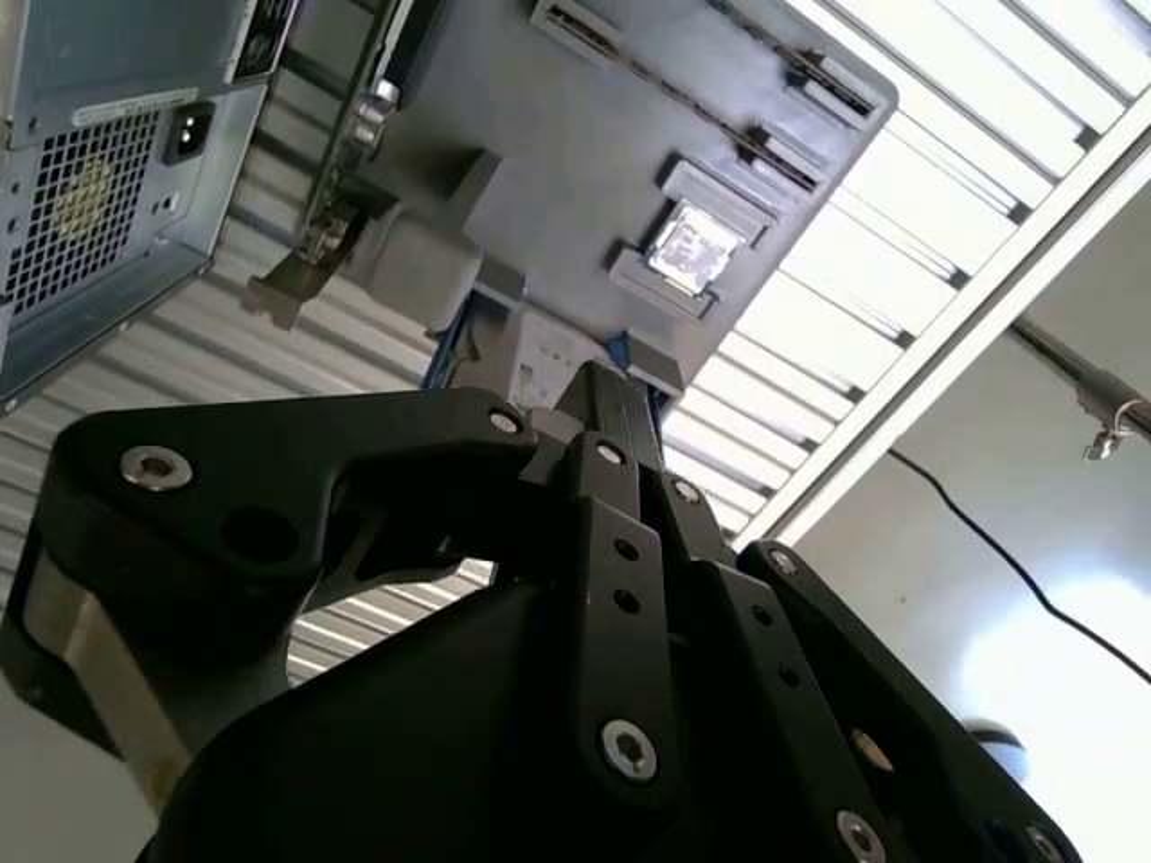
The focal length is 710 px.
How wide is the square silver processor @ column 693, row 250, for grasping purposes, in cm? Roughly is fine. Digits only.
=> 4
